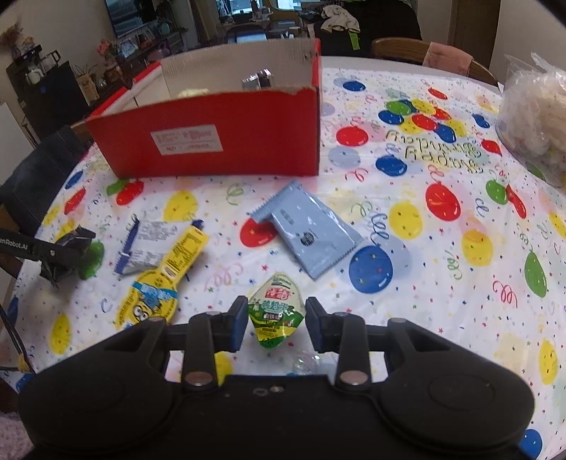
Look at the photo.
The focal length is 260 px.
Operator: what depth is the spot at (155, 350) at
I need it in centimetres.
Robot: About 7.0 centimetres.
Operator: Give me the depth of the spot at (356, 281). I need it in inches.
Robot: About 8.3 inches.
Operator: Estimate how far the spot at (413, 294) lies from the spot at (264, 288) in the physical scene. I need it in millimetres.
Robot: About 130 millimetres.
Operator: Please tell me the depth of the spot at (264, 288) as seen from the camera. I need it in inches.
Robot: About 6.1 inches.
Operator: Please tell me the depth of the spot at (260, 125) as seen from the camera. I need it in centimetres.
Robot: About 23.3 centimetres.
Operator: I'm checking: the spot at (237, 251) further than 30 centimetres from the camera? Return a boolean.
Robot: False
